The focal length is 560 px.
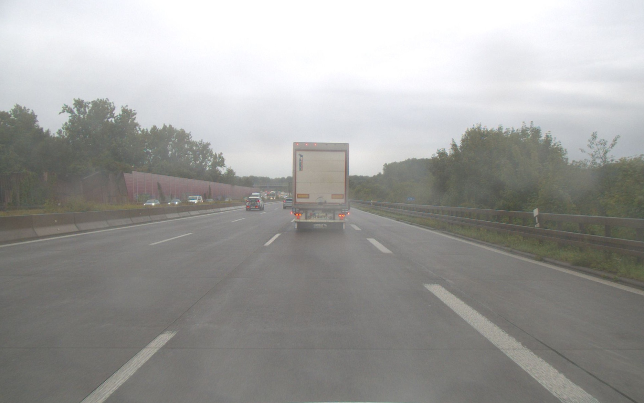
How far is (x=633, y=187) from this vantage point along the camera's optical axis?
19.8 m

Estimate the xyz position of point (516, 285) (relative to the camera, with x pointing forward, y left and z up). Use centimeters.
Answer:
(1004, -353, -144)

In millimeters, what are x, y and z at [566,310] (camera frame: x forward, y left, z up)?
(7792, -3435, -1459)

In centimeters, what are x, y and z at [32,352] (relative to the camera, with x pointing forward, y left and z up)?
(553, 286, -141)

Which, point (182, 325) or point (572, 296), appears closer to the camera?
point (182, 325)

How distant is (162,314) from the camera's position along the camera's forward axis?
7382 millimetres

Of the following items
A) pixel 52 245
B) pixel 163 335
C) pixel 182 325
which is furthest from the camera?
pixel 52 245

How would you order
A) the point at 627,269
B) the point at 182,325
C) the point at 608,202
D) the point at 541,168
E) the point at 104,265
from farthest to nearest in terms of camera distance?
the point at 541,168 → the point at 608,202 → the point at 104,265 → the point at 627,269 → the point at 182,325

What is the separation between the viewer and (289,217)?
80.6 ft

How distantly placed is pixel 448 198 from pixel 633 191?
826 inches

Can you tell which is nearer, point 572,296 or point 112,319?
point 112,319

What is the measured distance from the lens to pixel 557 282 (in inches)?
416

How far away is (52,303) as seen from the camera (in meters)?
8.03

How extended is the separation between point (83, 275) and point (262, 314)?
527cm

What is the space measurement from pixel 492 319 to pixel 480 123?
40035mm

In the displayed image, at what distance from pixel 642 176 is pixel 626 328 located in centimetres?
1523

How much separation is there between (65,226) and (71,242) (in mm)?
4443

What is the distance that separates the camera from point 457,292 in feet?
30.4

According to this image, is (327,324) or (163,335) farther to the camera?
(327,324)

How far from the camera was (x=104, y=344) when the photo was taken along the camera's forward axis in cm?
578

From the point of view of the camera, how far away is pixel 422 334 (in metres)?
6.29

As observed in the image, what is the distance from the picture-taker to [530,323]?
22.7 ft

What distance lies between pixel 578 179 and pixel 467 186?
957 centimetres
